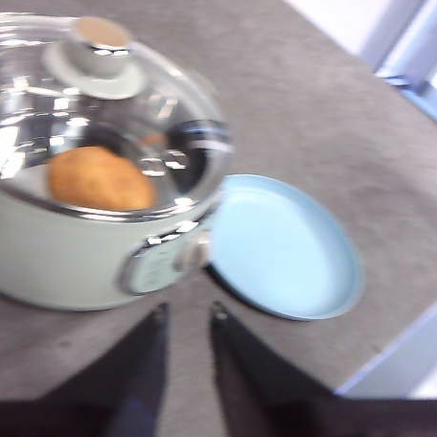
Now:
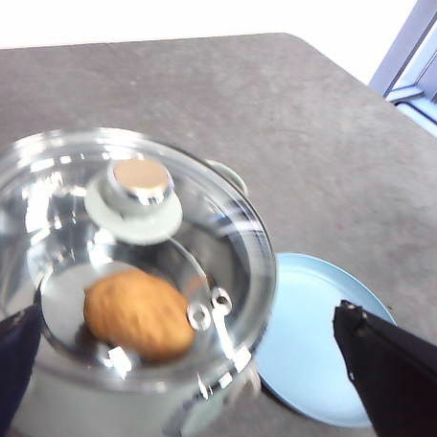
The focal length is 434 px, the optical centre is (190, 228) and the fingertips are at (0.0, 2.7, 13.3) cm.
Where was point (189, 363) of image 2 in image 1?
[142, 211]
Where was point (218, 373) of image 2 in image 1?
[171, 226]
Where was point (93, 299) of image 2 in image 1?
[54, 166]
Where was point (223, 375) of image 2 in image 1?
[175, 229]
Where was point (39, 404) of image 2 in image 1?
out of view
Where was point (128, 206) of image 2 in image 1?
[89, 60]
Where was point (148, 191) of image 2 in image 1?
[109, 47]
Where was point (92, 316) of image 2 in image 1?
[52, 182]
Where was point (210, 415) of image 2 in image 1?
[161, 276]
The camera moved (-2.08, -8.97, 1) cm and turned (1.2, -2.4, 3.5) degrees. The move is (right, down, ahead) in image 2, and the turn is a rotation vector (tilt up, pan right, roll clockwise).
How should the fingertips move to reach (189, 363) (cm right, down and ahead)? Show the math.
In image 1: (142, 211)
Lens distortion: small
Without the rotation = (142, 211) rotated by (-1.2, 2.4, -3.5) degrees = (160, 223)
Parallax in y = 223 - 363 = -140 px
Pixels from centre = 223 - 228 = -5 px
Depth = (focal length * move down - pixels from centre * move ahead) / parallax = (434 * (-8.97) - (-5) * 1) / (-140) = (-3892.98 - (-5)) / (-140) = -3887.98 / (-140) = 27.8 cm
Right of the camera = (x - centre x) * depth / focal length = (189 - 190) * 27.8 / 434 = -0.1 cm
Down from the camera = (y - centre y) * depth / focal length = (363 - 228) * 27.8 / 434 = 8.6 cm
Offset = (right, down, depth) - fingertips = (-0.1, 8.6, 27.8) - (0.0, 2.7, 13.3) = (-0.1, 5.9, 14.5) cm
Is that point where the fingertips would close? no
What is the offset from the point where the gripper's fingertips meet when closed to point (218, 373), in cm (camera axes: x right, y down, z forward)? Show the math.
In image 1: (171, 226)
Lens distortion: small
Without the rotation = (171, 226) rotated by (-1.2, 2.4, -3.5) degrees = (189, 236)
Parallax in y = 236 - 373 = -137 px
Pixels from centre = 236 - 228 = 8 px
Depth = (focal length * move down - pixels from centre * move ahead) / parallax = (434 * (-8.97) - 8 * 1) / (-137) = (-3892.98 - 8) / (-137) = -3900.98 / (-137) = 28.5 cm
Right of the camera = (x - centre x) * depth / focal length = (218 - 190) * 28.5 / 434 = 1.8 cm
Down from the camera = (y - centre y) * depth / focal length = (373 - 228) * 28.5 / 434 = 9.5 cm
Offset = (right, down, depth) - fingertips = (1.8, 9.5, 28.5) - (0.0, 2.7, 13.3) = (1.8, 6.8, 15.2) cm
Is that point where the fingertips would close? no
